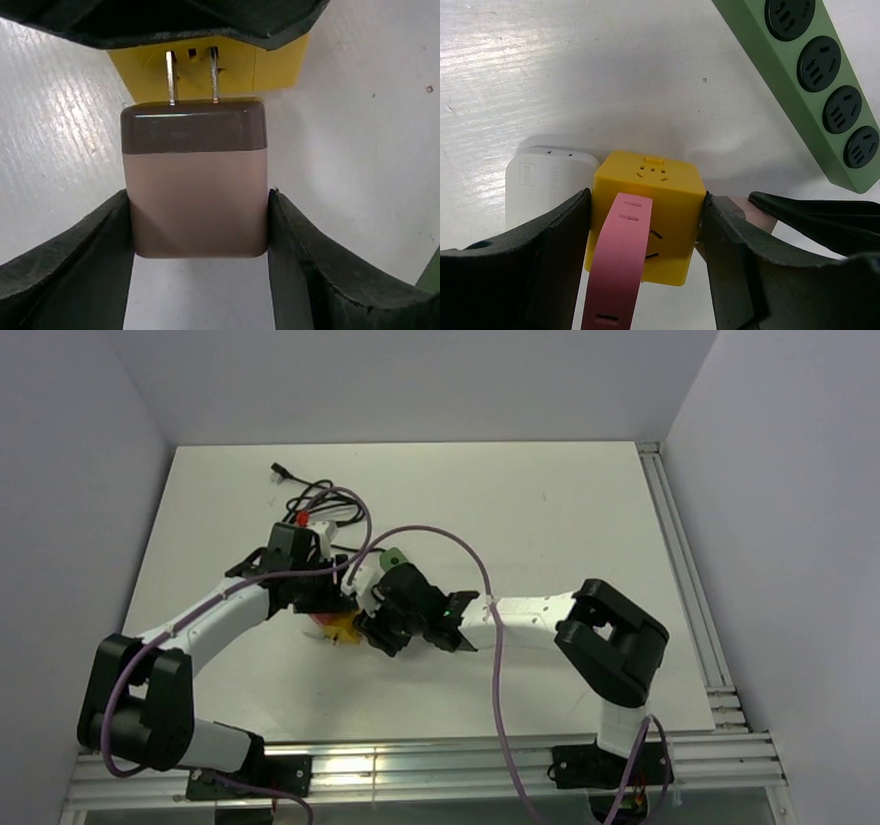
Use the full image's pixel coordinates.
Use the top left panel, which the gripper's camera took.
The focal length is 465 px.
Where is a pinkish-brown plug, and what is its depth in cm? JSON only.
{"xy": [197, 177], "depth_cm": 12.9}
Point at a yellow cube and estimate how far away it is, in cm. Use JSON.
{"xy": [268, 66], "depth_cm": 14.6}
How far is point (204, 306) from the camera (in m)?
0.191
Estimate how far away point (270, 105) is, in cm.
18.8
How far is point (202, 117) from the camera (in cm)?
12.8
